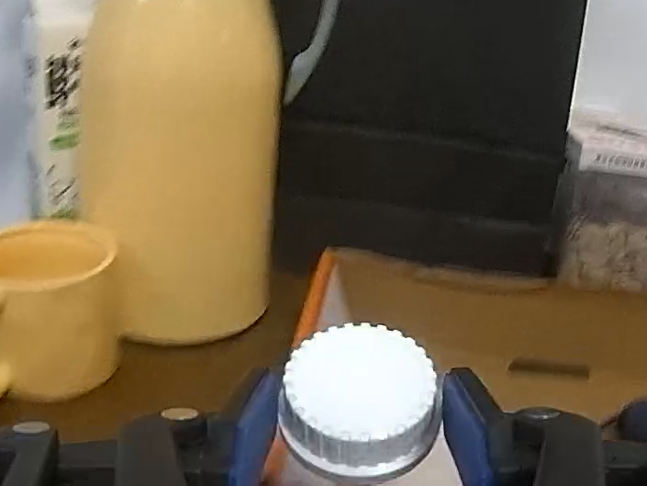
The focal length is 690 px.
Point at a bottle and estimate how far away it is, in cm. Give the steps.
Pixel: (359, 393)
Edges: (279, 401), (441, 407)
Size in the image = sqrt((441 - 279)^2 + (407 - 401)^2) = 162 px
True size ≈ 3.2 cm
Distance from the camera = focal length * true size / size in the image = 690 * 3.2 / 162 = 13.6 cm
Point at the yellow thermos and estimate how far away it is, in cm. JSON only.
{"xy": [184, 154], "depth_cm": 40.7}
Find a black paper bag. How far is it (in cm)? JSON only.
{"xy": [441, 81], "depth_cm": 54.1}
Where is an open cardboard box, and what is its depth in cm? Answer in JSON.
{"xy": [552, 329], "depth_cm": 43.0}
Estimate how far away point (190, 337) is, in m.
0.44
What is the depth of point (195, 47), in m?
0.39
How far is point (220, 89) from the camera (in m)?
0.40
